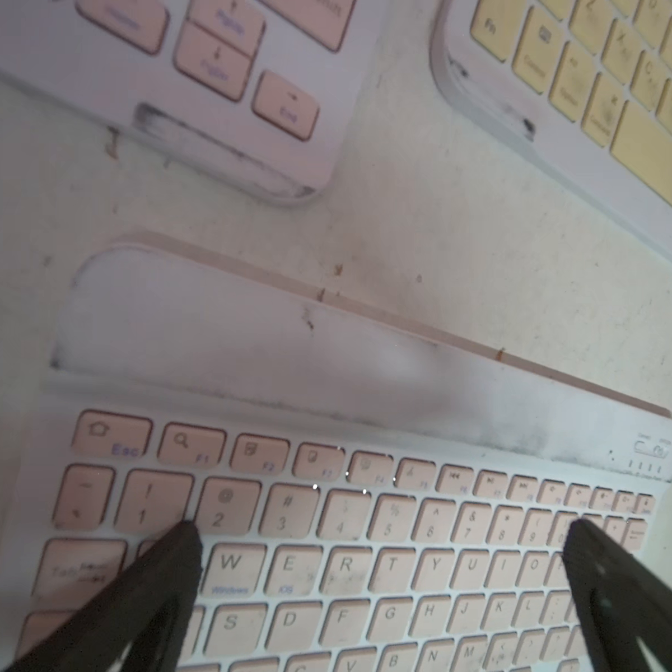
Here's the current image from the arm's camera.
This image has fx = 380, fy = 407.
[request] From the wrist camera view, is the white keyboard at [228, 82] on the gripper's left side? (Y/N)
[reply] Y
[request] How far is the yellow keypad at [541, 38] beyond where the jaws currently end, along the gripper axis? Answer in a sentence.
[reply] Along the tool axis, the yellow keypad at [541, 38] sits beyond the tool tip by 7.7 centimeters.
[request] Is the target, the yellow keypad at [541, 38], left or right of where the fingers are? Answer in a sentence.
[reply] The side of the gripper that the yellow keypad at [541, 38] is on is the right.
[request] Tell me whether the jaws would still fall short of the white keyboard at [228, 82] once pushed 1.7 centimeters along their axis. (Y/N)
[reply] Y
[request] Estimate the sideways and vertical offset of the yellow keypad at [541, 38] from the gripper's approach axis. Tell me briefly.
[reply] The gripper should go 4.9 centimeters right and 11.1 centimeters up.
